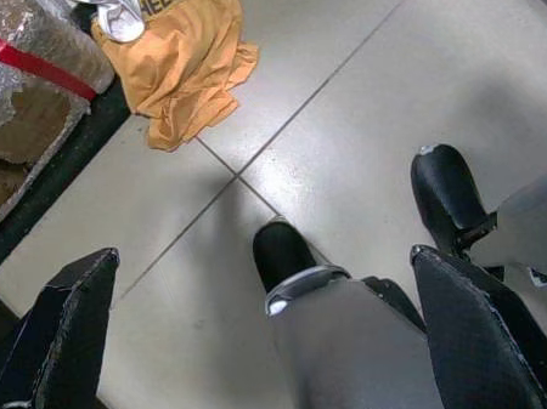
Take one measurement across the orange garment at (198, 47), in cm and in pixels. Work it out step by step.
Actual size ≈ 16.4 cm
Opposite edges: (123, 87), (241, 26)
Size in the image = √((241 - 123)² + (87 - 26)²) = 133 px
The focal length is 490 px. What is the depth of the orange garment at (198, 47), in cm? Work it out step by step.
Depth = focal length · actual size / size in the image = 490 · 16.4 / 133 = 60.4 cm
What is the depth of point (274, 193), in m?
0.632
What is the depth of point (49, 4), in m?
0.455
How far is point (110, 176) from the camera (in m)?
0.647
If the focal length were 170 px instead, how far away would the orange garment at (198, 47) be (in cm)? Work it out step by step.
Depth = focal length · actual size / size in the image = 170 · 16.4 / 133 = 21.0 cm
